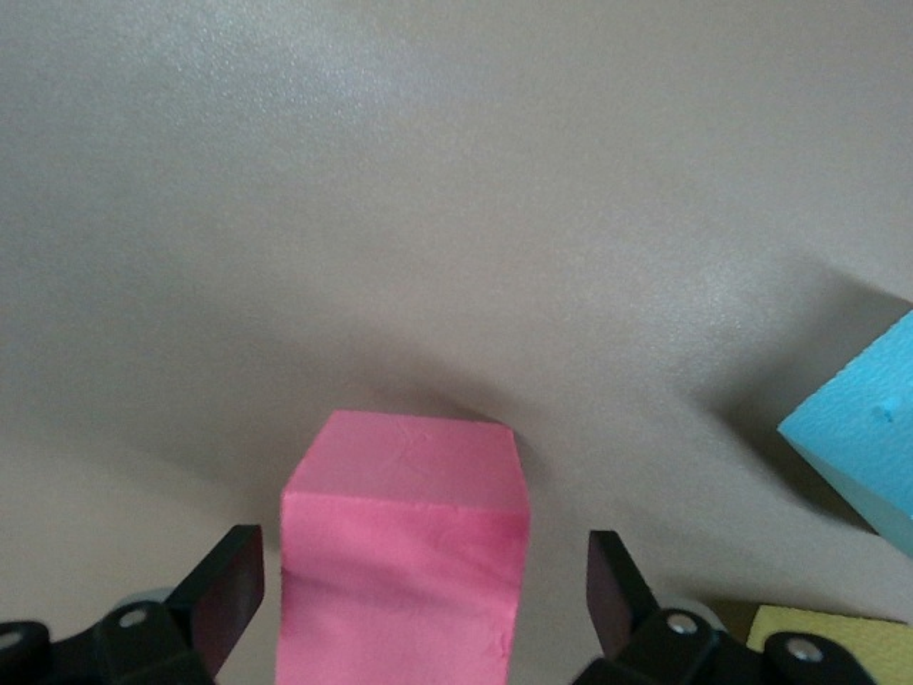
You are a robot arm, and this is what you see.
For 'the gripper does not have the light blue block at pixel (850,428) on its ___ side' to be inaccurate in the camera view, which word goes in the blank, right or left? Return JSON.
Answer:
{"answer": "right"}
If the camera were rotated 180 degrees about its viewing axis, would the yellow block at pixel (879,645) appear to the left of the gripper? Return JSON.
Answer:
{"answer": "yes"}
